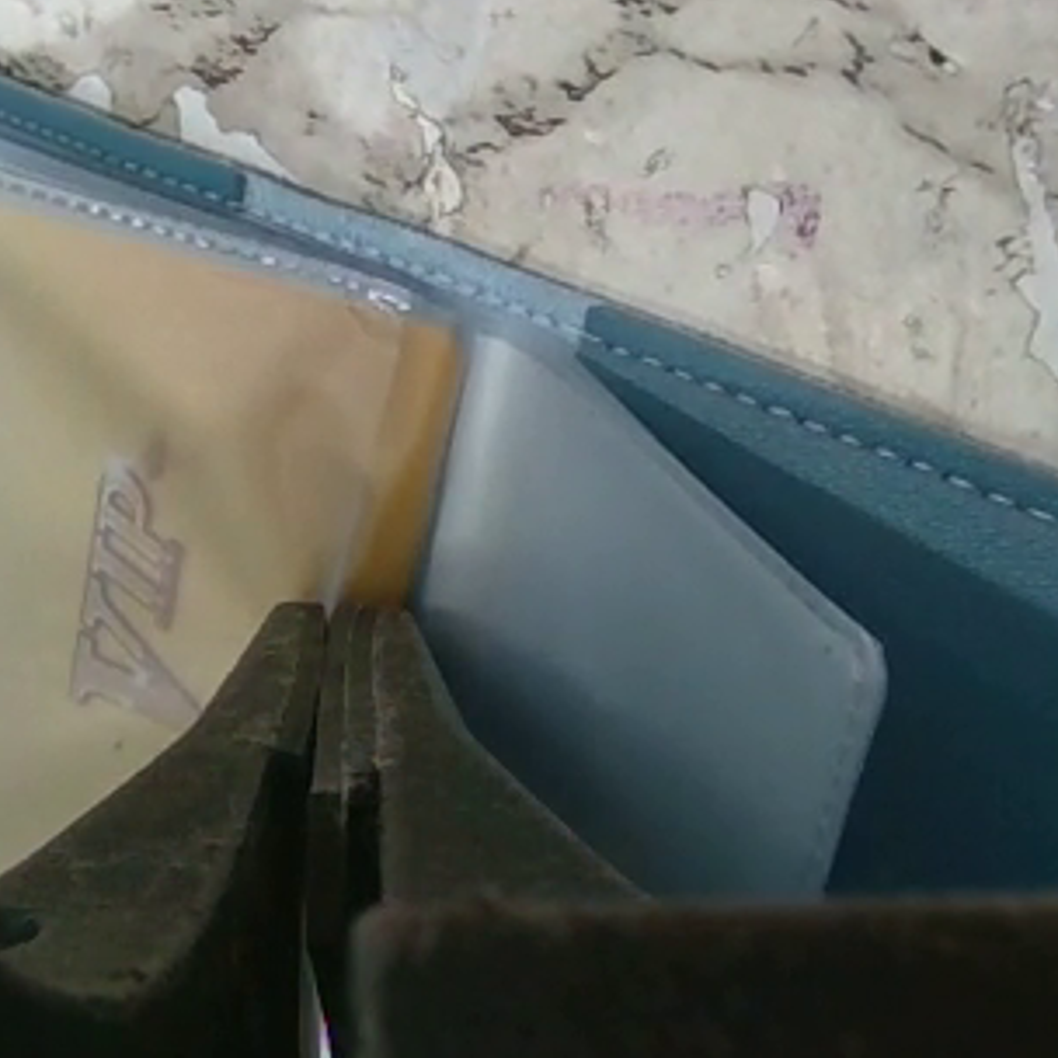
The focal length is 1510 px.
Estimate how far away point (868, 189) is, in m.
0.114
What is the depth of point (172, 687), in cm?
15.4
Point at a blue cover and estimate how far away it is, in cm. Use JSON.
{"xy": [1014, 649], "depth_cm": 11.1}
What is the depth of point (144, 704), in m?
0.156
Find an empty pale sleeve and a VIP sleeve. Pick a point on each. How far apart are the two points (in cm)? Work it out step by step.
Empty pale sleeve: at (649, 631), depth ≈ 12.6 cm
VIP sleeve: at (74, 544), depth ≈ 15.4 cm
Offset across the image ≈ 5.4 cm
Depth offset = 15.4 - 12.6 = 2.8 cm
Total distance = √(offset across the image² + depth offset²) = √(5.4² + 2.8²) = 6.1 cm
